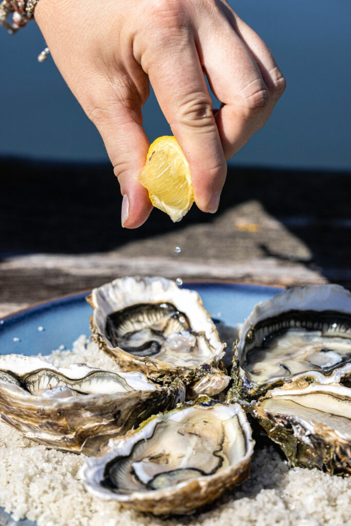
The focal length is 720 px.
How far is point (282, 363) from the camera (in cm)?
39.4
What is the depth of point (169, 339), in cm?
42.5
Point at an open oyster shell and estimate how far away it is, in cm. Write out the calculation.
Position in the image: (174, 459)
Opposite edges: (86, 487), (250, 434)
Size in the image = √((250 - 86)² + (487 - 434)²) = 172 px
Actual size ≈ 7.2 cm
Depth = focal length × actual size / size in the image = 720 × 7.2 / 172 = 30.1 cm
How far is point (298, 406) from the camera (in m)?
0.342
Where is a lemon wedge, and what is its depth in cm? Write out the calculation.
Position in the image: (167, 177)
Opposite edges: (159, 137), (177, 220)
Size in the image = √((177 - 159)² + (220 - 137)²) = 85 px
Actual size ≈ 4.0 cm
Depth = focal length × actual size / size in the image = 720 × 4.0 / 85 = 33.9 cm
